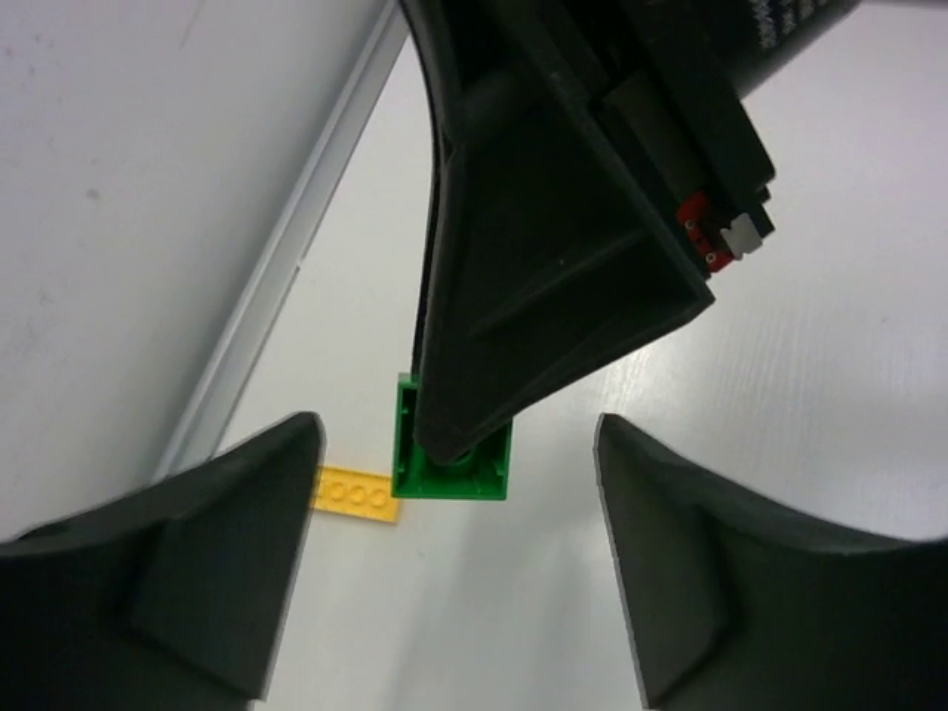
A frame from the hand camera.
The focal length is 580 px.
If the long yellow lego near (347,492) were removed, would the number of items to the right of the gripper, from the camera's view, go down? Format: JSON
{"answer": "no"}

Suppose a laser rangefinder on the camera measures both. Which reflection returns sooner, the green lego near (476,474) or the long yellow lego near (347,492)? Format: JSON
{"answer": "the green lego"}

